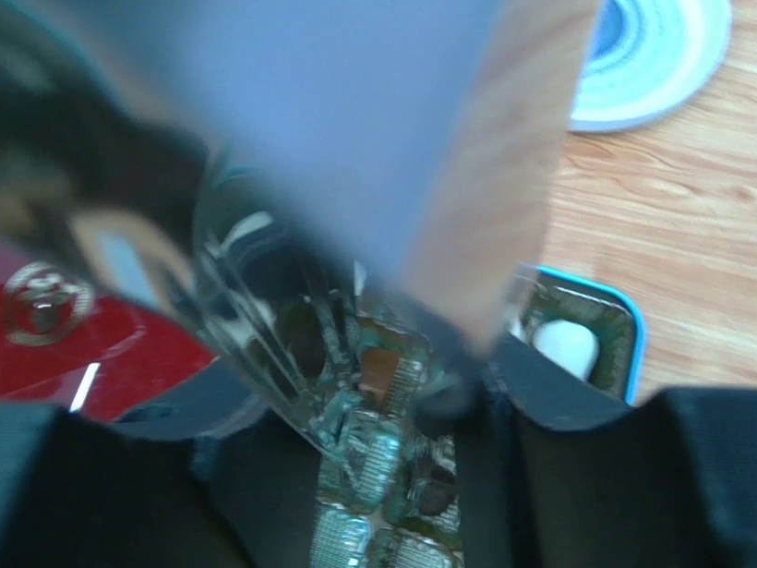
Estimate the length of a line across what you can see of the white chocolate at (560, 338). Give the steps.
Real size: about 3.4 cm
Edges: (540, 325), (596, 362)
Size in pixels = sqrt((596 - 540)^2 + (362 - 325)^2) = 67 px
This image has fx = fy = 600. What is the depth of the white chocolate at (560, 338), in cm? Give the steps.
Distance from the camera = focal length * real size / size in pixels = 600 * 3.4 / 67 = 30.4 cm
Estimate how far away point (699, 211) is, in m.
0.358
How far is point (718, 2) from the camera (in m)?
0.394
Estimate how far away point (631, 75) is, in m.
0.387
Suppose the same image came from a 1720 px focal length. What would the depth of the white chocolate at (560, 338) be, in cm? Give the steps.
Distance from the camera = focal length * real size / size in pixels = 1720 * 3.4 / 67 = 87.3 cm
